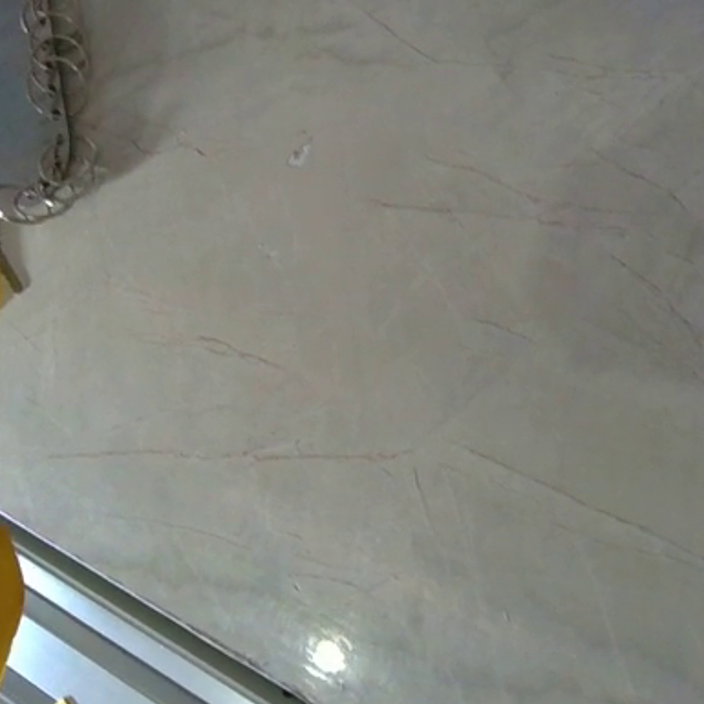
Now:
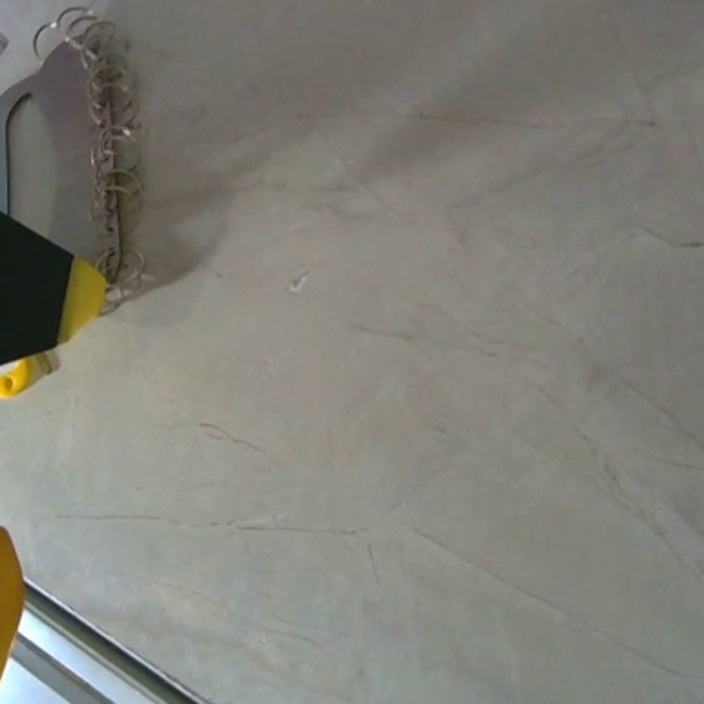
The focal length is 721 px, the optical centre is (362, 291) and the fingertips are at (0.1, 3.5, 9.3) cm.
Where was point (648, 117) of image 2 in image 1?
out of view
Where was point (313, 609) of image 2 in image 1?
[353, 549]
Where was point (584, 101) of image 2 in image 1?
out of view
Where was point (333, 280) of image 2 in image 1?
[343, 146]
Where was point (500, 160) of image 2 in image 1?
out of view
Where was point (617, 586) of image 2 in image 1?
out of view
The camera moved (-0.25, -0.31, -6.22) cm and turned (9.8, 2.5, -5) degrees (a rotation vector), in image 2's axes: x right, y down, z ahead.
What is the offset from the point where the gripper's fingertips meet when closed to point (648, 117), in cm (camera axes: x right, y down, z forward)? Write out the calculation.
Same point in image 1: out of view, so can't triangulate
Depth ≈ 29.1 cm
Right of the camera = (x - centre x) × depth / focal length = (648 - 362) × 29.1 / 721 = 11.5 cm
Down from the camera = (y - centre y) × depth / focal length = (117 - 291) × 29.1 / 721 = -7.0 cm
From the fingertips = (right, down, depth) - fingertips = (11.5, -7.0, 29.1) - (0.1, 3.5, 9.3) = (11.4, -10.5, 19.8) cm
Between the fingers? no
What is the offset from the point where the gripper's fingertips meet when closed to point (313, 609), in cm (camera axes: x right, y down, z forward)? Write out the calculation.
Same point in image 1: (353, 549)
Lens distortion: small
Without the rotation = (353, 549) rotated by (-9.8, -2.5, 5) degrees = (289, 696)
Disparity in y = 696 - 609 = 87 px
Pixels from centre = 696 - 291 = 405 px
Depth = (focal length × move down - pixels from centre × move ahead) / disparity = (721 × (-0.31) - 405 × (-6.22)) / 87 = (-223.51 - (-2519.1)) / 87 = 2295.59 / 87 = 26.4 cm
Right of the camera = (x - centre x) × depth / focal length = (313 - 362) × 26.4 / 721 = -1.8 cm
Down from the camera = (y - centre y) × depth / focal length = (609 - 291) × 26.4 / 721 = 11.6 cm
From the fingertips = (right, down, depth) - fingertips = (-1.8, 11.6, 26.4) - (0.1, 3.5, 9.3) = (-1.9, 8.1, 17.1) cm
Between the fingers? no
